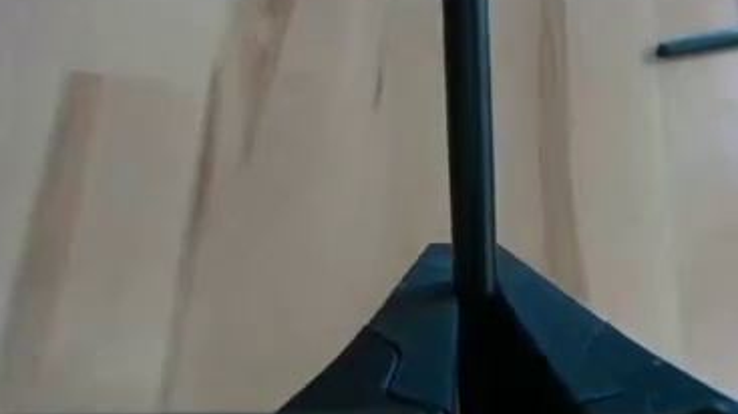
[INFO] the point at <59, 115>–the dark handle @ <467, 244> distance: 16.2cm
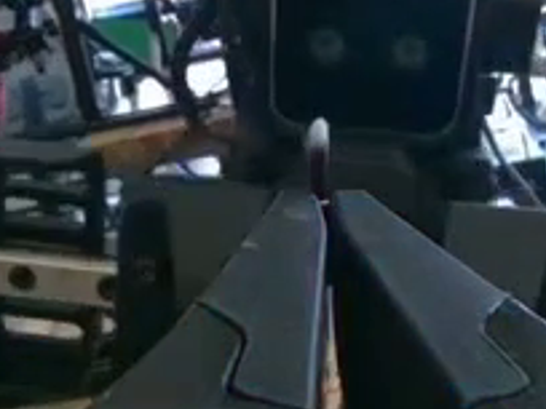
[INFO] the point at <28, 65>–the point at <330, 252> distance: 199.9cm
